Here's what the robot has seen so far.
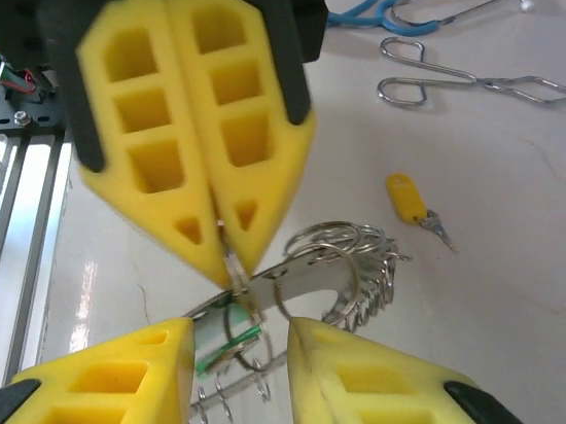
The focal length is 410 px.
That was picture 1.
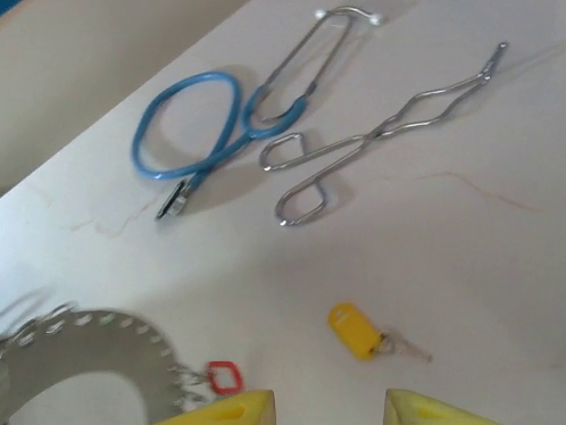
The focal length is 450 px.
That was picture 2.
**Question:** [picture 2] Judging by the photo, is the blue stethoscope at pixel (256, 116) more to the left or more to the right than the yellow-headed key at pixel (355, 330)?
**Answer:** left

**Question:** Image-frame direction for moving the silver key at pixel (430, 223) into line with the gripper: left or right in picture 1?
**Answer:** left

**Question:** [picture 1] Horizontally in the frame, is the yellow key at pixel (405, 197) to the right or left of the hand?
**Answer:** right

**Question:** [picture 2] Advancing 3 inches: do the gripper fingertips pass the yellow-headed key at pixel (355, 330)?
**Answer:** No.

